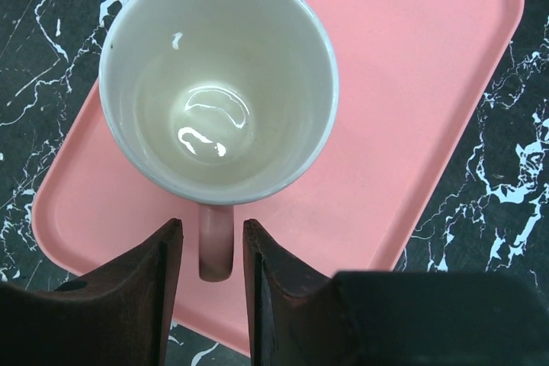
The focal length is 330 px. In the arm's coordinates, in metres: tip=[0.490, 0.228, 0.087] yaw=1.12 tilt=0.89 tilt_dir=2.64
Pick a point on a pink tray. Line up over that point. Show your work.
Pink tray: at (418, 49)
Spot straight below the gripper: (210, 225)
Gap right in the picture: about 0.143 m
Gap up in the picture: about 0.110 m
Picture right, in the arm's axes = (cos(yaw), sin(yaw)) = (cos(1.12), sin(1.12)) = (0.436, 0.900)
Picture up, in the arm's axes = (-sin(yaw), cos(yaw)) = (-0.900, 0.436)
Move = gap right * picture right + gap up * picture up = 0.143 * (0.436, 0.900) + 0.110 * (-0.900, 0.436) = (-0.037, 0.177) m
Goal = tip + move = (0.490, 0.228) + (-0.037, 0.177) = (0.453, 0.405) m
Distance to move = sqrt((-0.037)^2 + 0.177^2) = 0.181 m
Lined up before the move (within 0.02 m)? 0.181 >= 0.02, so no
